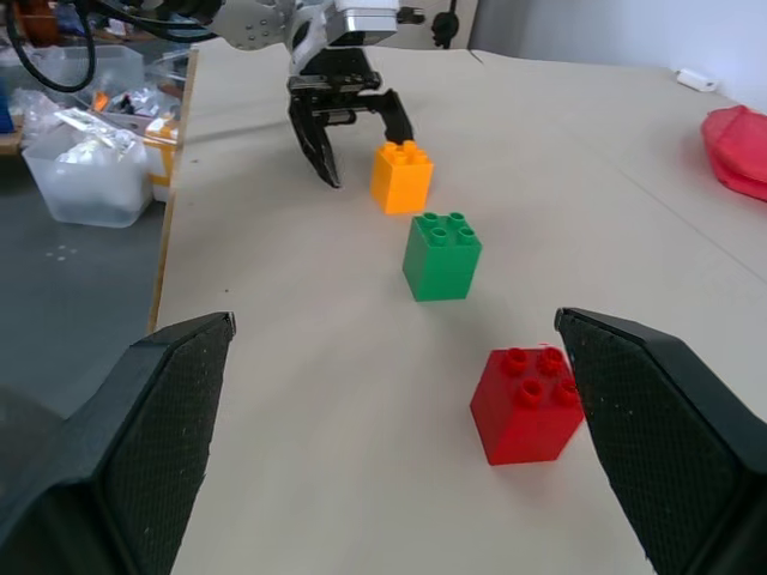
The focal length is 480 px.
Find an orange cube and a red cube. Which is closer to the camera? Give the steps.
Orange cube: pixel (403, 168), depth ~ 31.8 cm
Red cube: pixel (525, 404), depth ~ 17.4 cm
Comparison: 17.4 < 31.8
Answer: red cube
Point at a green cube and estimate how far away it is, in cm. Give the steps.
Location: (444, 250)
Endpoints: (442, 216), (442, 298)
Span in pixels = 298 - 216 = 82 px
True span ~ 4.6 cm
Distance = focal length * true span / span in pixels = 480 * 4.6 / 82 = 26.9 cm
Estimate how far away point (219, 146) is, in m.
0.389
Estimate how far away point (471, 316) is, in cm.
26.2
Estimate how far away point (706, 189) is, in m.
0.442
